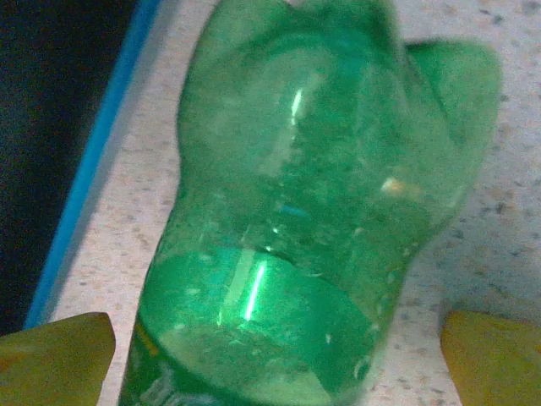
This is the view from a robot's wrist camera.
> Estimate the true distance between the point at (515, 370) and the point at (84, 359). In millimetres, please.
97
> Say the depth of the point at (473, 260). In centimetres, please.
9.0
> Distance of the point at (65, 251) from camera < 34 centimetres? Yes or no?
Yes
